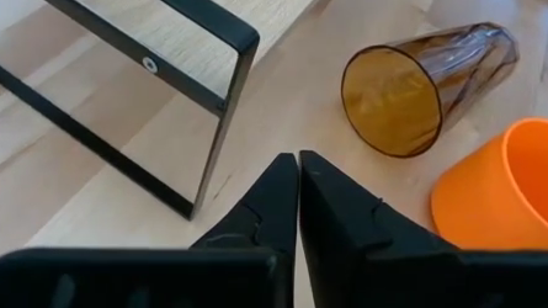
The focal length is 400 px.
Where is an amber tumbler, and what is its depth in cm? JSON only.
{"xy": [415, 80], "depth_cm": 29.5}
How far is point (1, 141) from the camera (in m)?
0.264
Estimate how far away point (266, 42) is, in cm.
16.7
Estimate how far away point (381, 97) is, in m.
0.318
